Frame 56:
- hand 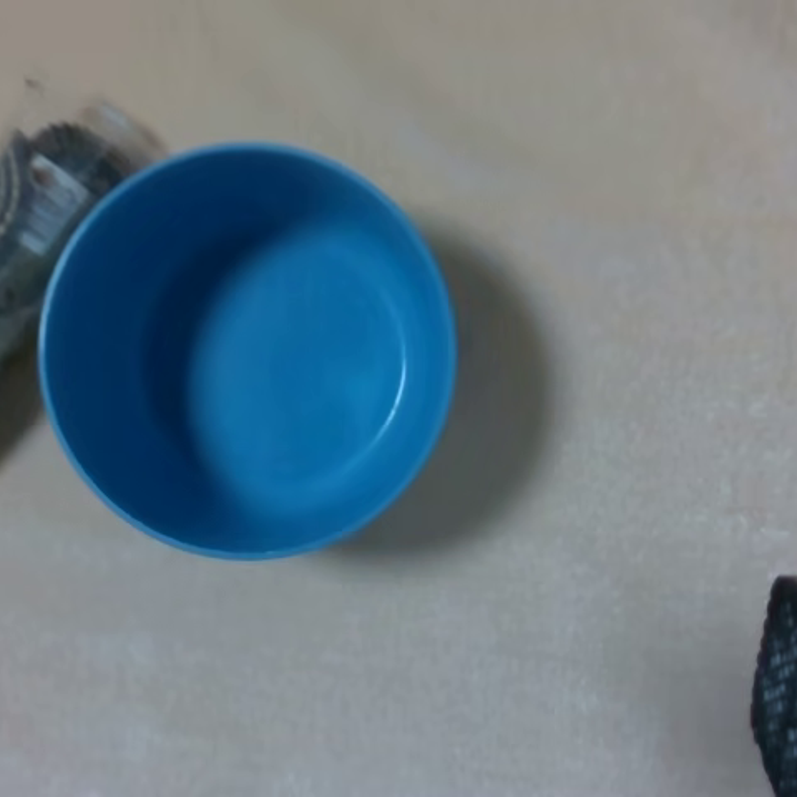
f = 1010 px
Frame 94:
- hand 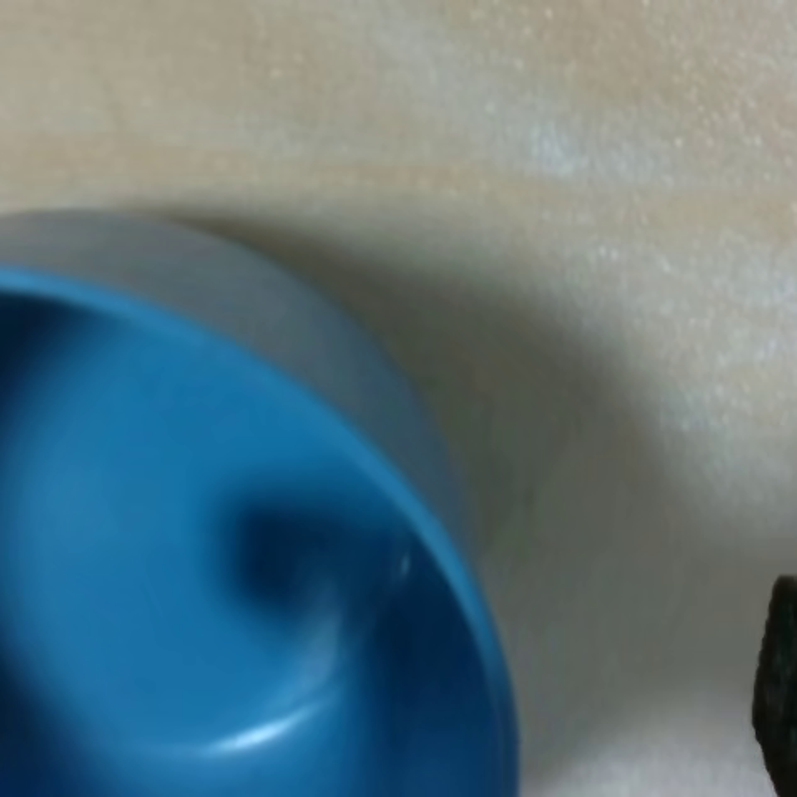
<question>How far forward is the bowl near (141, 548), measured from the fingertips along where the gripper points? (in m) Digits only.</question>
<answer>0.048</answer>
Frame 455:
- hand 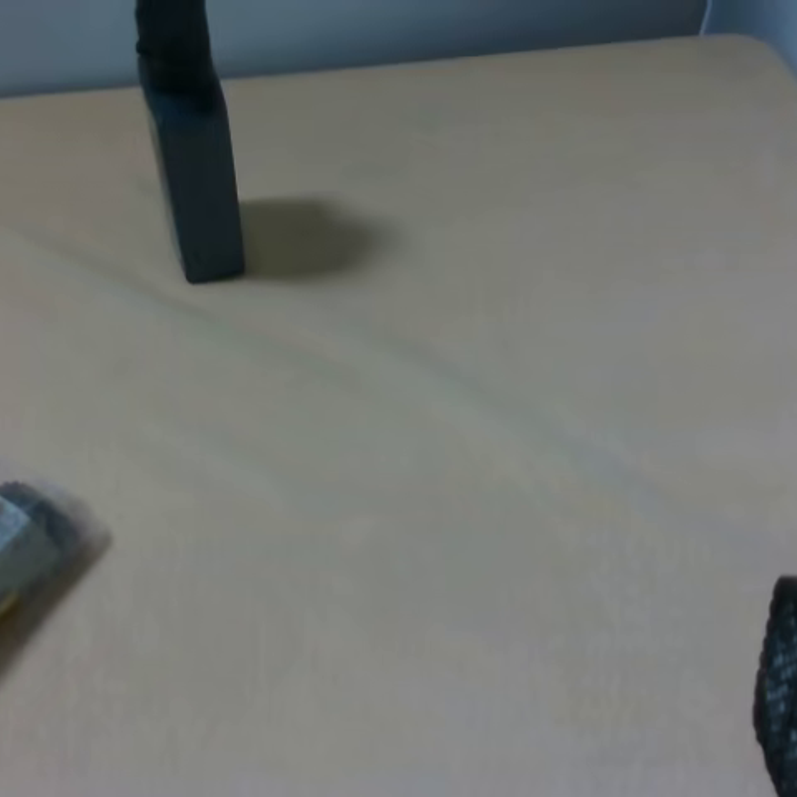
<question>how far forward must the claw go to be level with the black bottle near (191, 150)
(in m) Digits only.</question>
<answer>0.388</answer>
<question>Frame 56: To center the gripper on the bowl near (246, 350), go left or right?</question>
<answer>left</answer>
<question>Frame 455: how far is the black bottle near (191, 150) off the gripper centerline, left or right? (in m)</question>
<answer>0.063 to the left</answer>
